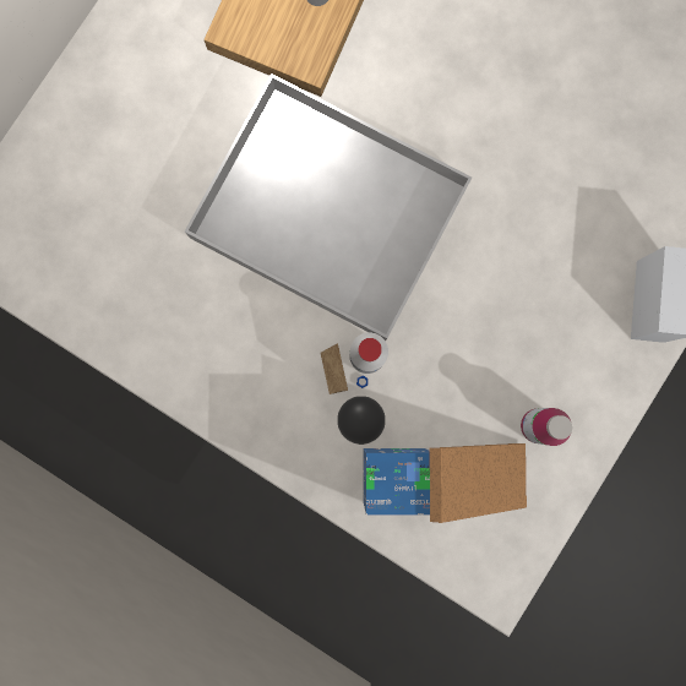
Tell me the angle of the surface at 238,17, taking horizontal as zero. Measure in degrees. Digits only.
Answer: 0
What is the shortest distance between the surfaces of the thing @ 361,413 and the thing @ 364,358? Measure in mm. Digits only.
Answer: 32
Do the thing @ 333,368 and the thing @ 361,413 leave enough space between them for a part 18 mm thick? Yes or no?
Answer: no
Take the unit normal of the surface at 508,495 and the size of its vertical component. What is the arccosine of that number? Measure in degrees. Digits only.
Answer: 51
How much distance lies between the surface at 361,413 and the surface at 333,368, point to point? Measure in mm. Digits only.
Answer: 73
